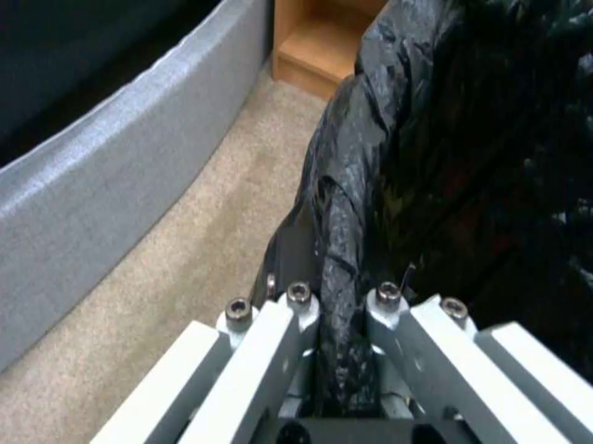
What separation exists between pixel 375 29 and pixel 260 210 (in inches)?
17.98

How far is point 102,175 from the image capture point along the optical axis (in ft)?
1.364

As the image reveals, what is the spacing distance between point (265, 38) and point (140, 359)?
0.607m

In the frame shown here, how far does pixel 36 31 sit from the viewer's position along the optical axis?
328 mm

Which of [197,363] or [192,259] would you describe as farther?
[192,259]

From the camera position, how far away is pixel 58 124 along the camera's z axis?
380mm

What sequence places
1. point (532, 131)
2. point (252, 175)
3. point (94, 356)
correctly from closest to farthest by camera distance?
point (532, 131) < point (94, 356) < point (252, 175)

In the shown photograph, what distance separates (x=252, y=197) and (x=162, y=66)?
9.17 inches

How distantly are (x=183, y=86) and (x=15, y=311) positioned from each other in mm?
331

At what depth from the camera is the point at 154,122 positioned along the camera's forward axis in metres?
0.463

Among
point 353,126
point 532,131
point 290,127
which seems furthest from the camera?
point 290,127

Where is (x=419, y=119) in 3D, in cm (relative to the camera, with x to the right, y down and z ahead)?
(6.9, -4.3, 16.9)

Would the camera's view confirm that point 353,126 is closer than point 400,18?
Yes

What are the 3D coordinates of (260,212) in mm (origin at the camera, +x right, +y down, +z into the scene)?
(-73, -13, 590)

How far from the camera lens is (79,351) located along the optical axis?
433mm

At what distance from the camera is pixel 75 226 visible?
0.410m

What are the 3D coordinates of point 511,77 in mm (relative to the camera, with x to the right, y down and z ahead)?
(123, -63, 173)

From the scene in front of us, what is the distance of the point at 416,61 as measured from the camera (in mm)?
151

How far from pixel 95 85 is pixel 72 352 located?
0.951 feet

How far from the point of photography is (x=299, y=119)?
0.733m

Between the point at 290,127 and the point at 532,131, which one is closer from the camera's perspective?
the point at 532,131

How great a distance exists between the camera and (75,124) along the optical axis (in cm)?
39.3

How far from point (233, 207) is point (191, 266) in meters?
0.119
